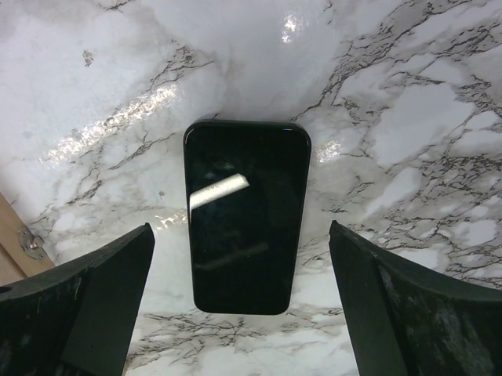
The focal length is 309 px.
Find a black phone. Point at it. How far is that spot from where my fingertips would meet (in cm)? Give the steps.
Where the fingertips would meet: at (241, 231), depth ≈ 14.9 cm
Black phone: at (245, 215), depth ≈ 19.4 cm
Ahead = object depth − fingertip depth = 19.4 − 14.9 = 4.5 cm
Right of the fingertips ≈ 0.2 cm
Down from the fingertips ≈ -0.3 cm
Distance = √(ahead² + right² + down²) = √(4.5² + 0.2² + (-0.3)²) = 4.5 cm
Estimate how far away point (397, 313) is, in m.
0.079
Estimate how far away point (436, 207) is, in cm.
20.1
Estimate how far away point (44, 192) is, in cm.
19.5
